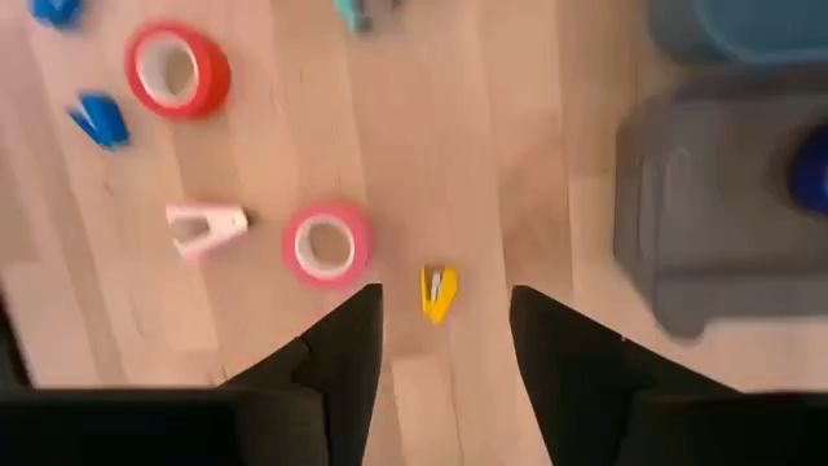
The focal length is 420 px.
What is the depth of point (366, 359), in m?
0.082
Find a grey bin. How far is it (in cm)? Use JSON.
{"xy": [725, 209], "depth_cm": 28.0}
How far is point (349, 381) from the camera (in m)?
0.070
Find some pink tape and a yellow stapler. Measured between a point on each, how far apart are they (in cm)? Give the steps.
Pink tape: pixel (326, 244), depth ≈ 31.8 cm
Yellow stapler: pixel (439, 291), depth ≈ 30.8 cm
Offset across the image ≈ 9.1 cm
Depth offset = 31.8 − 30.8 = 1.0 cm
Straight-line distance = √(offset across the image² + depth offset²) = √(9.1² + 1.0²) = 9.2 cm
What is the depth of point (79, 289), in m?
0.349
